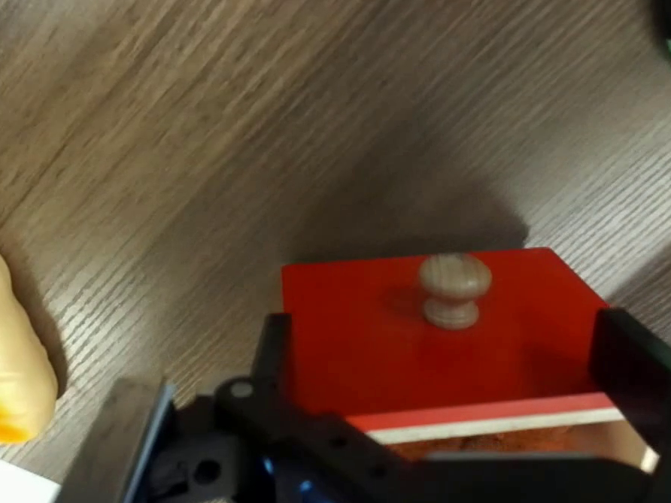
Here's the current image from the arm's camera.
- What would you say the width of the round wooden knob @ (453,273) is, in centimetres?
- Approximately 1.9 cm.
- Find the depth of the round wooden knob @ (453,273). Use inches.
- Approximately 7.1 in.
